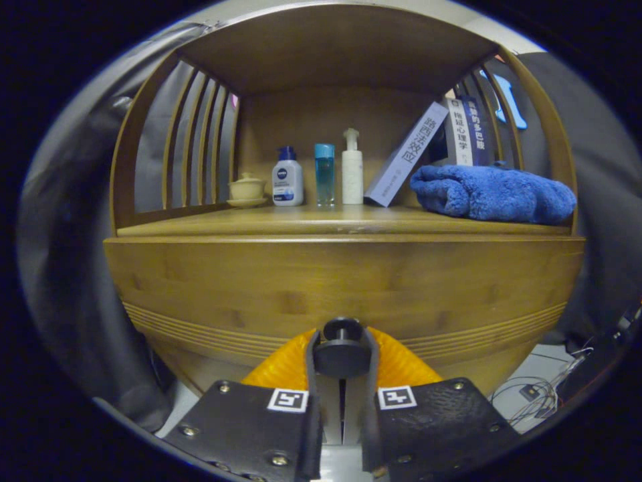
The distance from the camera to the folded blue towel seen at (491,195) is 13.9 cm.
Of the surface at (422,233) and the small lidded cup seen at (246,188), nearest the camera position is the surface at (422,233).
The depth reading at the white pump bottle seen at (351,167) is 42.6 cm.
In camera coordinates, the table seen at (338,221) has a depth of 15.0 cm.
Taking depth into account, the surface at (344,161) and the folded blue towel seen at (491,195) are 33.7 cm apart.
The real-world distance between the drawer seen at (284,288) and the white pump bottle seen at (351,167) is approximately 35.6 cm.
